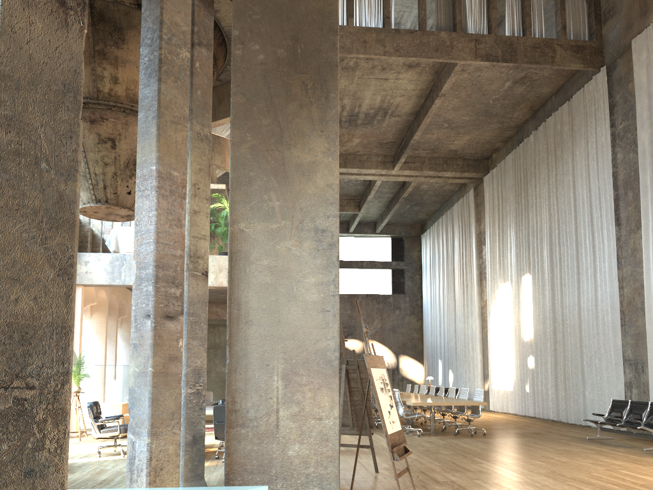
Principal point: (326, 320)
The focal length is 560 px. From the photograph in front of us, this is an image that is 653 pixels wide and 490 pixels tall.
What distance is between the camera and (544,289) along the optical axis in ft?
53.3

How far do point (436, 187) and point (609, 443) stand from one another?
15.4 meters

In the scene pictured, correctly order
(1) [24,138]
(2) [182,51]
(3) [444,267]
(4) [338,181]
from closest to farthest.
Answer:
(1) [24,138], (2) [182,51], (4) [338,181], (3) [444,267]

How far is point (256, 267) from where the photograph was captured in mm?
5487

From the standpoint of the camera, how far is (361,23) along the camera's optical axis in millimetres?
13525

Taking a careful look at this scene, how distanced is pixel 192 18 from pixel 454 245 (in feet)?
61.9

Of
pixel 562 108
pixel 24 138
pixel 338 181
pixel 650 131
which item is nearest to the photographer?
pixel 24 138

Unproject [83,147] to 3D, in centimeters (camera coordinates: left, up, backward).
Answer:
(327, 234, -754)

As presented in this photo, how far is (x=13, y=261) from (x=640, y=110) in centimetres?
1358

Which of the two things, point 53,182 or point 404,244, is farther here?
point 404,244

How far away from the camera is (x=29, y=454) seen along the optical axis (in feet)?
6.07

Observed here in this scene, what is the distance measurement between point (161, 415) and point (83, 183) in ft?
15.0

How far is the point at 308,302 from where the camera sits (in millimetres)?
5502

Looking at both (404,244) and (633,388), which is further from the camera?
(404,244)

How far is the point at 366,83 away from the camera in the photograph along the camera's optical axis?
1553 cm

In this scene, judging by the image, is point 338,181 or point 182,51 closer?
point 182,51

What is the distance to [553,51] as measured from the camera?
44.7ft

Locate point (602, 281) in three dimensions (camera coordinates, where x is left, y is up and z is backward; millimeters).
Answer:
(-6613, 936, -13406)

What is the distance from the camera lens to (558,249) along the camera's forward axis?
608 inches

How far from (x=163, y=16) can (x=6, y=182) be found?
3.74 meters

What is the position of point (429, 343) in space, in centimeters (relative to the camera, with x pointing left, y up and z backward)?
(-511, -113, -2781)

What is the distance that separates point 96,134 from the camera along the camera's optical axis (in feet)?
24.6

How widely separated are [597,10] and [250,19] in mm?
11956
